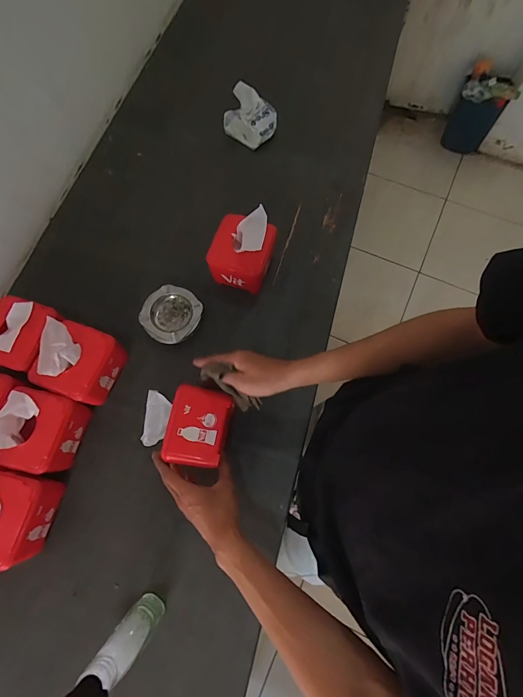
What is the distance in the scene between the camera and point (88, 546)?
1.948 feet

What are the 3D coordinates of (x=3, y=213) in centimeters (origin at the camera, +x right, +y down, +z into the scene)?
(-58.5, -30.6, 76.5)

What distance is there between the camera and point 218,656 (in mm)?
508

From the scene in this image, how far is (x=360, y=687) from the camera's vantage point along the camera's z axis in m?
0.306

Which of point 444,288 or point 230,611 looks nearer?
point 230,611

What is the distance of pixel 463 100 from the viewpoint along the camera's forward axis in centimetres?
168.5

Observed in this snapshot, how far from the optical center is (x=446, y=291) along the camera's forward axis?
5.228 feet

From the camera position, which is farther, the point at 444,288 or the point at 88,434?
the point at 444,288

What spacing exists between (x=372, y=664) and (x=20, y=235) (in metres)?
0.991

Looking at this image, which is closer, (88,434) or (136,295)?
(88,434)

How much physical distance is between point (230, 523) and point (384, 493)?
25.4cm

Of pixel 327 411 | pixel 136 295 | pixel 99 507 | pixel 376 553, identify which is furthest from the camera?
pixel 136 295

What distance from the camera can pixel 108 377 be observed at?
639 mm

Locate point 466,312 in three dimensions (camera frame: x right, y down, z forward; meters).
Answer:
(0.258, -0.045, 0.427)

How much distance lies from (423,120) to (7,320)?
221.1 cm

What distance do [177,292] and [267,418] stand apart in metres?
0.319

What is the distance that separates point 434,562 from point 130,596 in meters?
0.532

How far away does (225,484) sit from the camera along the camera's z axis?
0.519 metres

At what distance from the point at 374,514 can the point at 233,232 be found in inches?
22.06

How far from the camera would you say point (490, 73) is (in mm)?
1590

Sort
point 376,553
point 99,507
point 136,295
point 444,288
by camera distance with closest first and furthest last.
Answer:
1. point 376,553
2. point 99,507
3. point 136,295
4. point 444,288

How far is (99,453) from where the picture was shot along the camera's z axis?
0.640 meters

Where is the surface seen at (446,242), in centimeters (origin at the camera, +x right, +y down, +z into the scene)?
(85.0, -48.7, 155.5)
